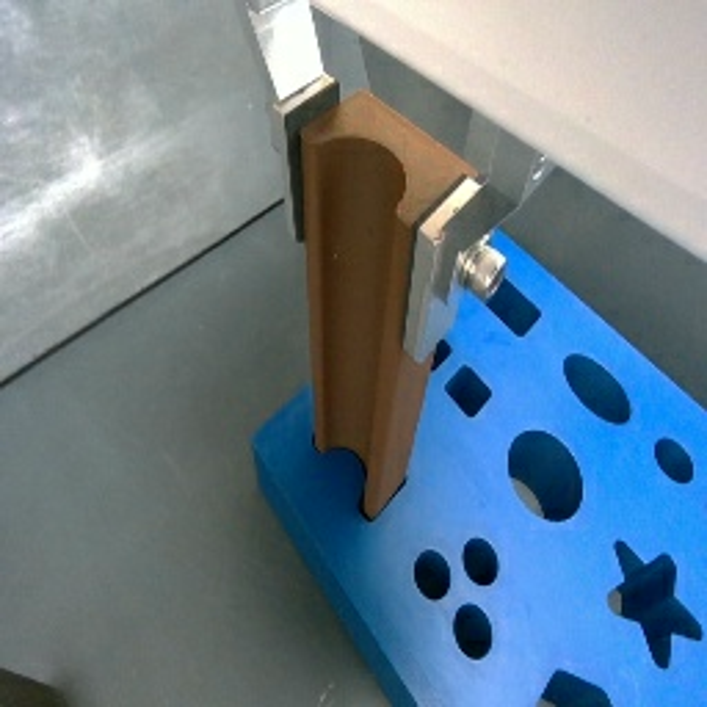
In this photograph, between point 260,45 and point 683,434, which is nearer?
point 260,45

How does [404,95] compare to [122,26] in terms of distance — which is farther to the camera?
[404,95]

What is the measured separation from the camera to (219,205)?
14.94 inches

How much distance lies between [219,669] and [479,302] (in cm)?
23.8

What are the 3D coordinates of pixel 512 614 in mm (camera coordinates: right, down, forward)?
(82, 96, 210)

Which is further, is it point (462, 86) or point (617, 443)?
point (617, 443)

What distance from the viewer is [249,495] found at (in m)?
0.282

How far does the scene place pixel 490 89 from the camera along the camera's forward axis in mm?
75

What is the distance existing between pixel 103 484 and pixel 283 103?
23.8 cm

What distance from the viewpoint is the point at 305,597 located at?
0.255 meters

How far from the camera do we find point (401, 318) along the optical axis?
0.130 meters

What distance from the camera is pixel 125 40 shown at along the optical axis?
34.1cm

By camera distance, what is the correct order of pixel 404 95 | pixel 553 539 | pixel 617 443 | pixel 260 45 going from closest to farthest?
pixel 260 45
pixel 553 539
pixel 617 443
pixel 404 95

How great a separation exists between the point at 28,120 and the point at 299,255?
212 millimetres

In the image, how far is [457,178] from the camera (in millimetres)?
115

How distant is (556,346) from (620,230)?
0.364 feet

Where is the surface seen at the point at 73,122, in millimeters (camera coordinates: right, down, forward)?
(-206, -131, 323)

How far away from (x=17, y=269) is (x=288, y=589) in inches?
10.09

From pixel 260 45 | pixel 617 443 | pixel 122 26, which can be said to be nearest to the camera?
pixel 260 45

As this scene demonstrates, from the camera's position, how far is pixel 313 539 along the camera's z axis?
0.729ft

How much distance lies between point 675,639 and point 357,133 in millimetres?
236

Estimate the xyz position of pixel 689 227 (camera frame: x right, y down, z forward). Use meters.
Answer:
(0.050, -0.014, 0.063)

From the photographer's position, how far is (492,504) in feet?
0.774
